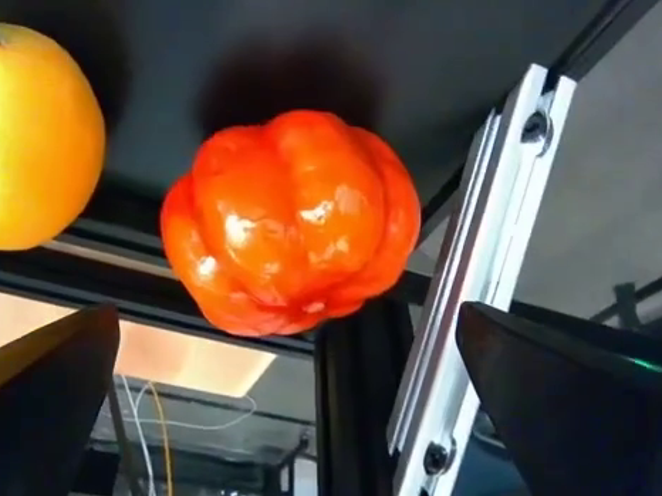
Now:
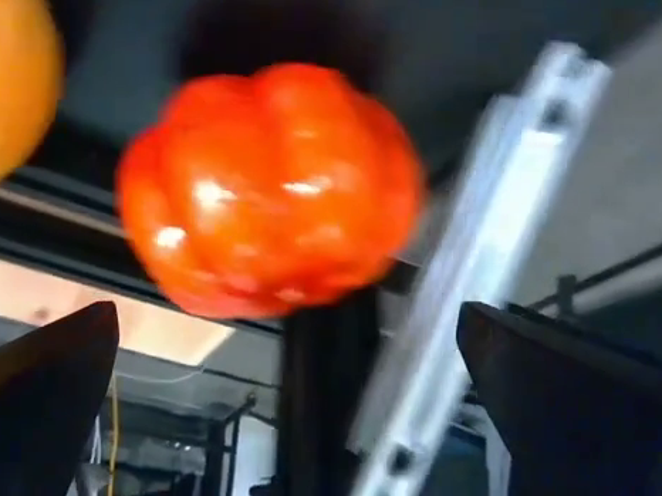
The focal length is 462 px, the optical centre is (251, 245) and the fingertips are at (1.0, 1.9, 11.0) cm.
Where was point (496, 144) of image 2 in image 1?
[483, 159]
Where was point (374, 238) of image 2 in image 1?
[380, 251]
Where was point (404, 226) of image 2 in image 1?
[407, 240]
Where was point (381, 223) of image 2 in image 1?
[385, 238]
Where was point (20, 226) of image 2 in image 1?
[76, 274]
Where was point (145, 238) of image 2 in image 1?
[186, 267]
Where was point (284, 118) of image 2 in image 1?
[292, 156]
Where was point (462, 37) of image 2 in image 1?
[444, 71]
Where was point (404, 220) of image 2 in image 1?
[407, 234]
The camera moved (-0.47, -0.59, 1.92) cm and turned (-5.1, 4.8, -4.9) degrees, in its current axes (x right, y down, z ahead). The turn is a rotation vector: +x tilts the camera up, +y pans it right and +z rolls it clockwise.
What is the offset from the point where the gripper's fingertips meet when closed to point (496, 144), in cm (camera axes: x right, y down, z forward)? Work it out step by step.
Same point in image 1: (483, 159)
Lens distortion: small
Without the rotation = (483, 159) rotated by (5.1, -4.8, 4.9) degrees = (448, 138)
Disparity in x = 448 − 496 = -48 px
Pixels from centre = 448 − 251 = 197 px
Depth = (focal length × move right − pixels from centre × move ahead) / disparity = (462 × (-0.47) − 197 × 1.92) / (-48) = (-217.14 − 378.24) / (-48) = -595.38 / (-48) = 12.4 cm
Right of the camera = (x − centre x) × depth / focal length = (496 − 251) × 12.4 / 462 = 6.6 cm
Down from the camera = (y − centre y) × depth / focal length = (144 − 245) × 12.4 / 462 = -2.7 cm
From the fingertips = (right, down, depth) − fingertips = (6.6, -2.7, 12.4) − (1.0, 1.9, 11.0) = (5.6, -4.6, 1.4) cm
Is that point where the fingertips would close? no
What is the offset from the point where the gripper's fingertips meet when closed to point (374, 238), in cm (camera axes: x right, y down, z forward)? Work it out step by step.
Same point in image 1: (380, 251)
Lens distortion: small
Without the rotation = (380, 251) rotated by (5.1, -4.8, 4.9) degrees = (340, 219)
Disparity in x = 340 − 374 = -34 px
Pixels from centre = 340 − 251 = 89 px
Depth = (focal length × move right − pixels from centre × move ahead) / disparity = (462 × (-0.47) − 89 × 1.92) / (-34) = (-217.14 − 170.88) / (-34) = -388.02 / (-34) = 11.4 cm
Right of the camera = (x − centre x) × depth / focal length = (374 − 251) × 11.4 / 462 = 3.0 cm
Down from the camera = (y − centre y) × depth / focal length = (238 − 245) × 11.4 / 462 = -0.2 cm
From the fingertips = (right, down, depth) − fingertips = (3.0, -0.2, 11.4) − (1.0, 1.9, 11.0) = (2.0, -2.1, 0.4) cm
Is that point where the fingertips would close? no
